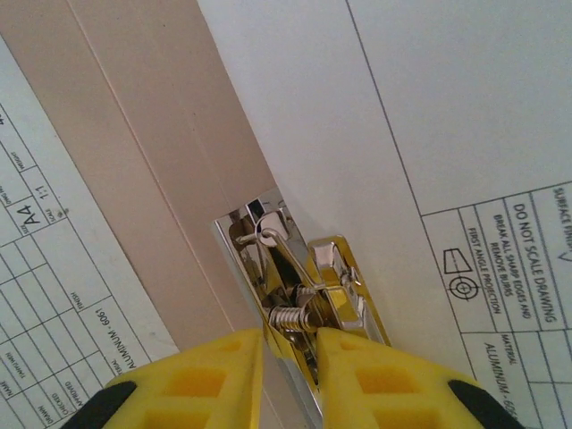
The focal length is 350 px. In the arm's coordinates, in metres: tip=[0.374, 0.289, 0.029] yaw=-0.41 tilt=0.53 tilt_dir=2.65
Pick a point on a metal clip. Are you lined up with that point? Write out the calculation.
Metal clip: pixel (305, 288)
Spot straight below the gripper: (291, 343)
Gap right in the picture ≈ 0.000 m
Gap up in the picture ≈ 0.013 m
Picture right, in the arm's axes = (cos(yaw), sin(yaw)) = (cos(-0.41), sin(-0.41)) = (0.917, -0.399)
Picture up, in the arm's axes = (-sin(yaw), cos(yaw)) = (0.399, 0.917)
Move = gap right · picture right + gap up · picture up = 0.000 · (0.917, -0.399) + 0.013 · (0.399, 0.917) = (0.005, 0.012) m
Target = tip + move = (0.374, 0.289) + (0.005, 0.012) = (0.379, 0.301) m
Distance to move = √(0.005² + 0.012²) = 0.013 m
Lined up (within 0.02 m)? 0.013 < 0.02, so yes
